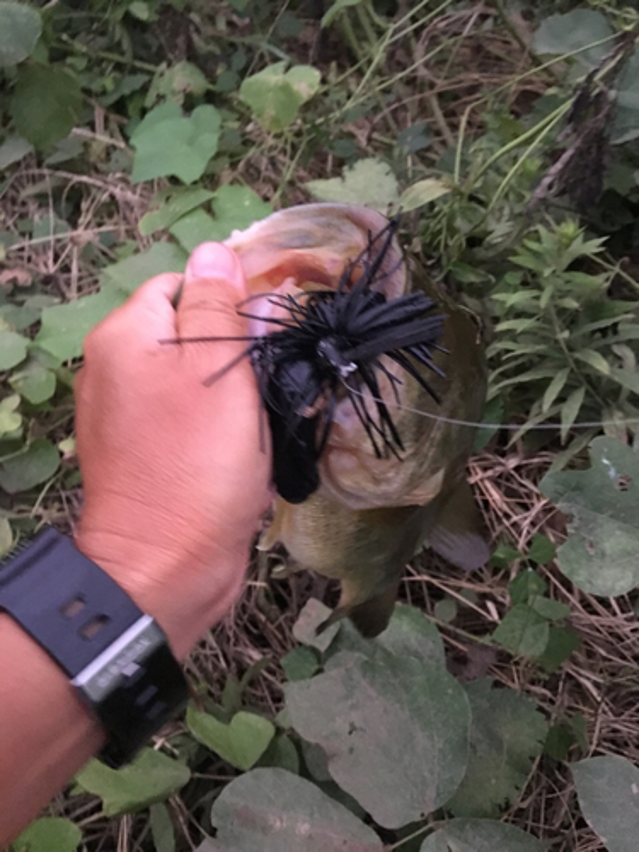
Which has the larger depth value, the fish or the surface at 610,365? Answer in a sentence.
The more distant is the surface at 610,365.
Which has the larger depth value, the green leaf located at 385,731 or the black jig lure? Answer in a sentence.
The more distant is the green leaf.
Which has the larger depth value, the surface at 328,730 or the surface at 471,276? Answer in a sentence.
The more distant is the surface at 471,276.
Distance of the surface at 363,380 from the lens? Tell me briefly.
Around 38.2 cm.
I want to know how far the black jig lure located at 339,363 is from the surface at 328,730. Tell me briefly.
About 21.7 cm apart.
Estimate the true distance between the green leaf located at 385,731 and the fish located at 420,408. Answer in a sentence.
It comes to 16.7 cm.
